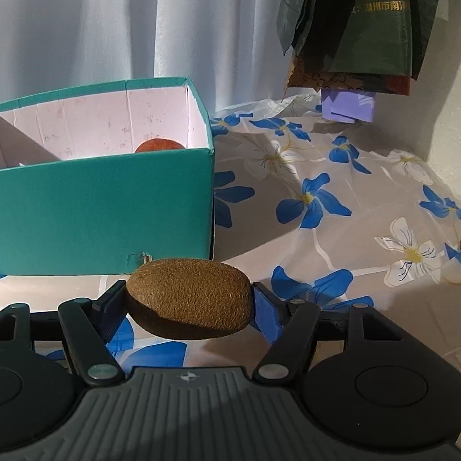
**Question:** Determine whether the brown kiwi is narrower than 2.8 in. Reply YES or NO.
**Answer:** YES

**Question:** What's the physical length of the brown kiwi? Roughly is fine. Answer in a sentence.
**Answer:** At its longest, the brown kiwi measures roughly 2 in.

